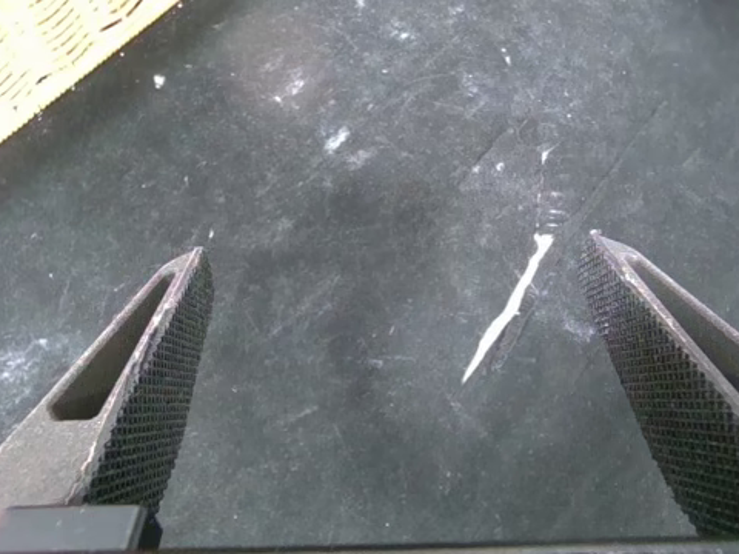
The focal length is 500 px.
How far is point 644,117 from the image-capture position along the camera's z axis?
269 mm

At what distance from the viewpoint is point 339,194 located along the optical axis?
234 mm

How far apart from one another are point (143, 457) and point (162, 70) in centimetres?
20.8

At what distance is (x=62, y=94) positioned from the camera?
22.6cm

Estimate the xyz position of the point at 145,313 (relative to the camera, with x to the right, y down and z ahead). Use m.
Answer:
(-0.045, 0.007, 0.099)

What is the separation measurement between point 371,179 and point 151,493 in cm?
17.7

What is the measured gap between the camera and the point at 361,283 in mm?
226

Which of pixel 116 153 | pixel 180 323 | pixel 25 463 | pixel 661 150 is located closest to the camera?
pixel 25 463

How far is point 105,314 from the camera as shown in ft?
0.683

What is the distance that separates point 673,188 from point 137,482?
278mm

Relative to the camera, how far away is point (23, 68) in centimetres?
20.1

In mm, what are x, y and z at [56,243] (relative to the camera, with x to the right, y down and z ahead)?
(-137, -14, 212)

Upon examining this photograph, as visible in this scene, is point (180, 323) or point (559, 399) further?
point (559, 399)

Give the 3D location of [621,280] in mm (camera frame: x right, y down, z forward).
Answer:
(48, 1, 96)

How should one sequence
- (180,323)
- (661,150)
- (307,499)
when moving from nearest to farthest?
1. (180,323)
2. (307,499)
3. (661,150)

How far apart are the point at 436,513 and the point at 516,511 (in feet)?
0.116

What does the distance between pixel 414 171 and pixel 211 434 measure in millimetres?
150

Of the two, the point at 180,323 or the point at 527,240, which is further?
the point at 527,240

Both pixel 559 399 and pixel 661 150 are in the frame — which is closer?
pixel 559 399

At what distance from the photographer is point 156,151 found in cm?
22.6

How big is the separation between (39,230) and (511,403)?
0.223 meters

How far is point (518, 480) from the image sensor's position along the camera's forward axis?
0.715 feet

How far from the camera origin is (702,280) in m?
0.253
